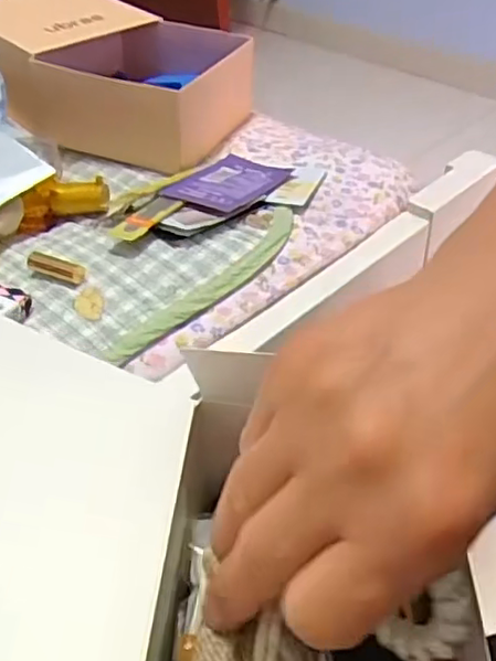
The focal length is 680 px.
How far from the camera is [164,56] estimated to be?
2.175 feet

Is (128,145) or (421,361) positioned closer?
(421,361)

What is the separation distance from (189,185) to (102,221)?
7.2cm

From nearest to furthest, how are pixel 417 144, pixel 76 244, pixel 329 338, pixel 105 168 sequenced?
pixel 329 338 → pixel 76 244 → pixel 105 168 → pixel 417 144

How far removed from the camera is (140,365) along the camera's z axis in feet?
1.362

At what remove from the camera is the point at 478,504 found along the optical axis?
17.3cm

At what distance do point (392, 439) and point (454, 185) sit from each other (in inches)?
16.38

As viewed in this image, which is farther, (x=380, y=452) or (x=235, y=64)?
(x=235, y=64)

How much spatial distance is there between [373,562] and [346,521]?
11 millimetres

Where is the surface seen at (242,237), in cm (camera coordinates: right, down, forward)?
(-0.4, -6.6, 48.3)

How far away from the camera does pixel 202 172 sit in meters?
0.546

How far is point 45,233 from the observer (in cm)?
51.3

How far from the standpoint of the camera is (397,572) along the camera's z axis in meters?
0.171

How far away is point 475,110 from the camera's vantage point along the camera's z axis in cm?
177.0

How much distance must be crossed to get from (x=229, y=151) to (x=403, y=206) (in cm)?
16.0

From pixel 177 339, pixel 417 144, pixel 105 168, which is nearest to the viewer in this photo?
pixel 177 339

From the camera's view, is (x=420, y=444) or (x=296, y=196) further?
(x=296, y=196)

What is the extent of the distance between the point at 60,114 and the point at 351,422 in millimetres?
505

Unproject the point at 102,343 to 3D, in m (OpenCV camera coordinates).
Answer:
(-0.088, 0.008, 0.415)

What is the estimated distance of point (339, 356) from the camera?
193 millimetres

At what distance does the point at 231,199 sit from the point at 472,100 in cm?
147.5

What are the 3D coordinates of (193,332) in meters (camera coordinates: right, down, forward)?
(-0.034, 0.001, 0.435)

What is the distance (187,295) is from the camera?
0.446 meters
